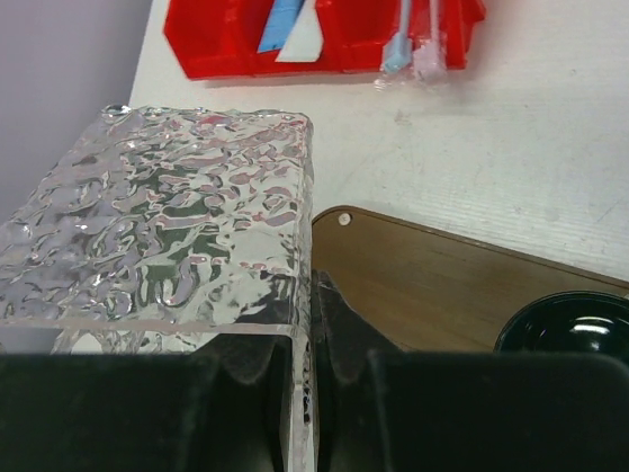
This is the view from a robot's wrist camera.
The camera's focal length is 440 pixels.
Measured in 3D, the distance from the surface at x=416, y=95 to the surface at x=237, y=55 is 21 centimetres.
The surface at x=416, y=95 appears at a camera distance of 41 centimetres.
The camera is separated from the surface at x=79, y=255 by 10 centimetres.
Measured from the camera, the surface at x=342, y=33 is 39 centimetres away.
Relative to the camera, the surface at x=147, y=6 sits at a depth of 75 centimetres.
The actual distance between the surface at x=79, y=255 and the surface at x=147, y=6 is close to 80 centimetres.
